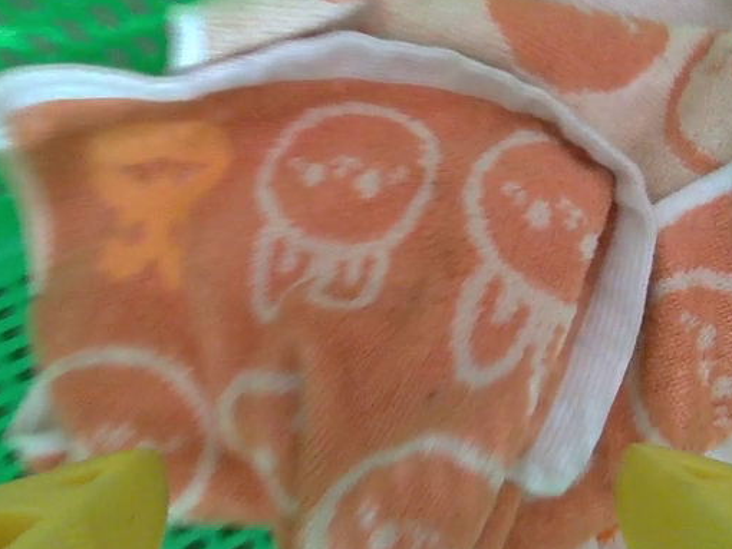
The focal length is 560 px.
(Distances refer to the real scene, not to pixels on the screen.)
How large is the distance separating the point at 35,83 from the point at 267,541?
0.134m

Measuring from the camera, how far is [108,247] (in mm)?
156

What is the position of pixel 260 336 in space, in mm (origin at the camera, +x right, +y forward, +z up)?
(-25, 137, -15)

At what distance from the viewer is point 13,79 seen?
122 millimetres

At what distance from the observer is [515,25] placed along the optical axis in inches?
5.38

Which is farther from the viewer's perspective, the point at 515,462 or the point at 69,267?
the point at 69,267

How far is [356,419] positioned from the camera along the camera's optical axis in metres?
0.122

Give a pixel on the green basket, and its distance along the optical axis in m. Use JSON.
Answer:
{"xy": [10, 25], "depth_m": 0.117}

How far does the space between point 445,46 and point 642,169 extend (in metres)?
0.061

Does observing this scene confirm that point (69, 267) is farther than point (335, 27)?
Yes

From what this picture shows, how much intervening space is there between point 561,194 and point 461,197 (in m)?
0.024

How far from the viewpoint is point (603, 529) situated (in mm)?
142

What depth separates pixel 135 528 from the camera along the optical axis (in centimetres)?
8.6

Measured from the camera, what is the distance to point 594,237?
131 millimetres

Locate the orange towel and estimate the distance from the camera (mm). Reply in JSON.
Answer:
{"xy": [325, 297], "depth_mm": 134}

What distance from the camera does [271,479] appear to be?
134mm

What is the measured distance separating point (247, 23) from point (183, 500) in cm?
11.6

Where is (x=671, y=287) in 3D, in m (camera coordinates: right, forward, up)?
(0.074, 0.132, -0.003)
